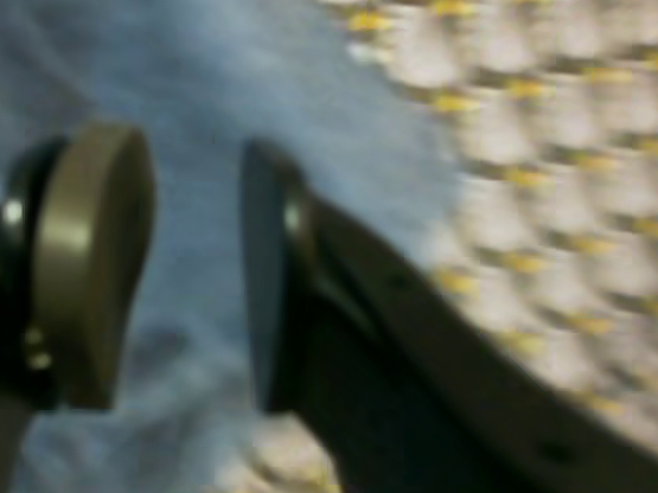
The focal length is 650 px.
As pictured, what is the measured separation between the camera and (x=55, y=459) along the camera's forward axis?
0.536 feet

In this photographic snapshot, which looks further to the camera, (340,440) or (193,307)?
(193,307)

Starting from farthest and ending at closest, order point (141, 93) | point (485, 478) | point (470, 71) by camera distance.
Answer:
point (470, 71)
point (141, 93)
point (485, 478)

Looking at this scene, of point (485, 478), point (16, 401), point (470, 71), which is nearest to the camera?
point (485, 478)

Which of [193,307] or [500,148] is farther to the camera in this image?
[500,148]

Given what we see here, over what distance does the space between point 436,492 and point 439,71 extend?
0.498 ft

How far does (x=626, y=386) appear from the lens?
26.7 cm

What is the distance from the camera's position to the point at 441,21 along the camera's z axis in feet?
0.640

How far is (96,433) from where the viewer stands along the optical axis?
16.9cm

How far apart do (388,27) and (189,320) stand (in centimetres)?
9.8

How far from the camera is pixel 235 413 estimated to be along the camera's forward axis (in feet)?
0.627

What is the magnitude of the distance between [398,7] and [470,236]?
75 millimetres

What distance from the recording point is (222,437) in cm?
19.1

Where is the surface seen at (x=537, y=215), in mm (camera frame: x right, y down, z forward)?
(64, -10, 229)

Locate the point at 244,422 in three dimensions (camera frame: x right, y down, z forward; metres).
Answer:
(-0.026, 0.052, 0.194)

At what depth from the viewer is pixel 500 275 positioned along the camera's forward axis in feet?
0.750

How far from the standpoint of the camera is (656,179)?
24.8 centimetres

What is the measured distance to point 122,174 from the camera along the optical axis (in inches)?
3.53

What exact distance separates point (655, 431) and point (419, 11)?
189mm

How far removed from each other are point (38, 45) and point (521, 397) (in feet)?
0.404

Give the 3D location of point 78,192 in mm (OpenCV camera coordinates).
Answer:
(-32, -7, 80)

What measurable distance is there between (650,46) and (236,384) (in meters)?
0.169

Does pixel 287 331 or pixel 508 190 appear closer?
pixel 287 331
